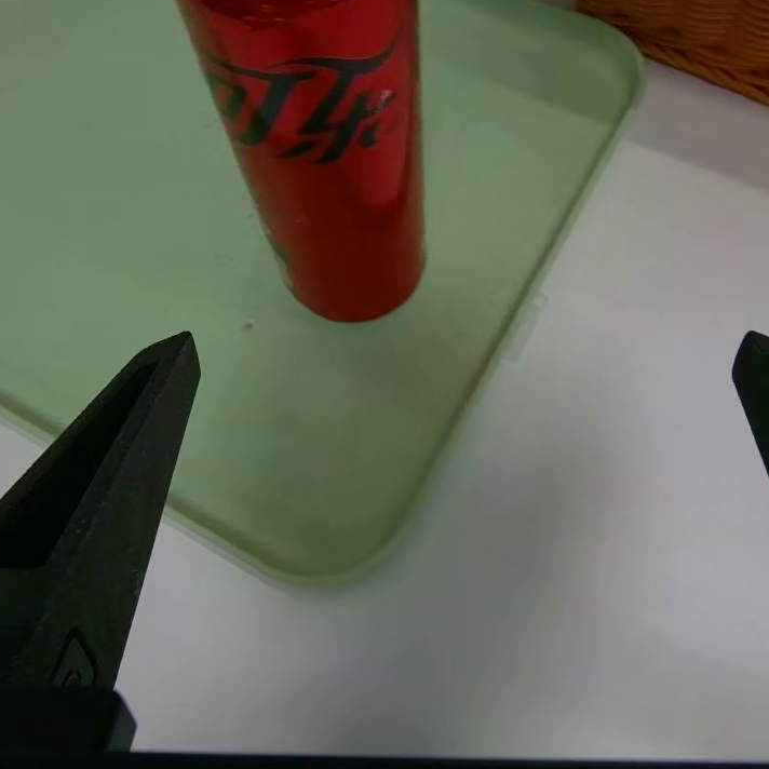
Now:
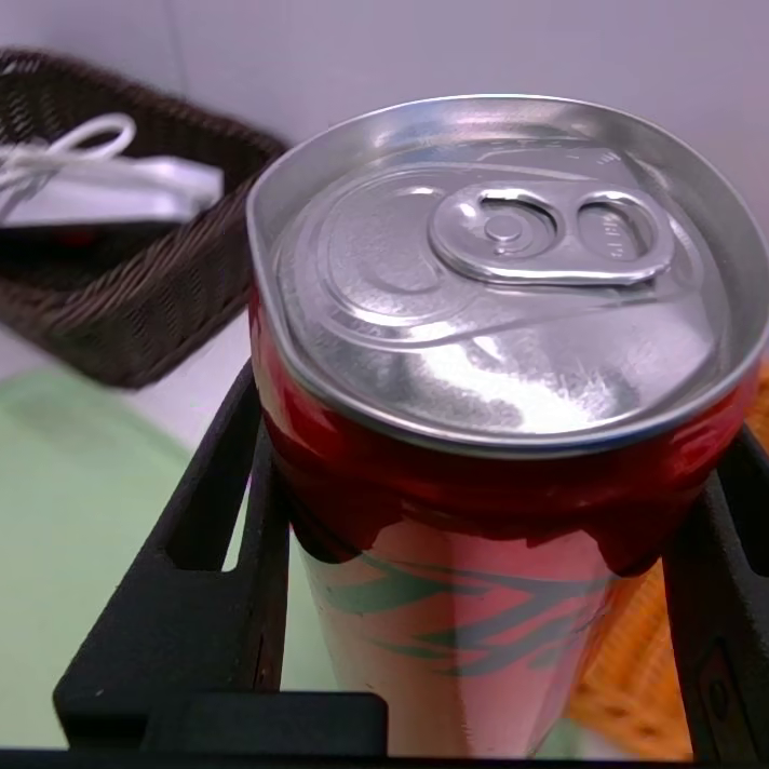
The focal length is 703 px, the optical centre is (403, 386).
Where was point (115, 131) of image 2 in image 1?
out of view
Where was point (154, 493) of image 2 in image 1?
out of view
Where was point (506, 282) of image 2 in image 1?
out of view
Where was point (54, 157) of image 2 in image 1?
out of view
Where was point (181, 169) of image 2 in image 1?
out of view
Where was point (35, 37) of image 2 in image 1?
out of view
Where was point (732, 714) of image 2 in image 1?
on the gripper
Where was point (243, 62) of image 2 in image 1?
out of view
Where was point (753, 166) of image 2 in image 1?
out of view
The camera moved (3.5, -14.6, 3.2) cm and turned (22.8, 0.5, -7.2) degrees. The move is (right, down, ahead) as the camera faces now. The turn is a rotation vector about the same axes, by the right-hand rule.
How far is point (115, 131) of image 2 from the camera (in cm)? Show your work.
In image 1: out of view, so can't triangulate
Estimated depth ≈ 41.8 cm
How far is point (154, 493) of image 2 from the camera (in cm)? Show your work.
In image 1: out of view, so can't triangulate
Estimated depth ≈ 38.7 cm
